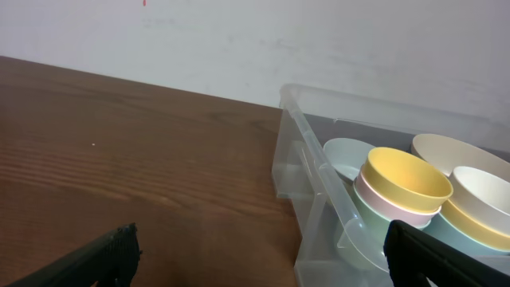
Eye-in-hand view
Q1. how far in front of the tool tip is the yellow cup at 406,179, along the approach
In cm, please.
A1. 13.5cm

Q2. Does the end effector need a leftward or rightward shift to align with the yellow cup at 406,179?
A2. right

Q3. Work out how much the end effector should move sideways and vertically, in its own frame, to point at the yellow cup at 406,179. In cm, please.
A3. right by 14.4cm and down by 6.6cm

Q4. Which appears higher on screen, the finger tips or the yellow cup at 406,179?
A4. the yellow cup at 406,179

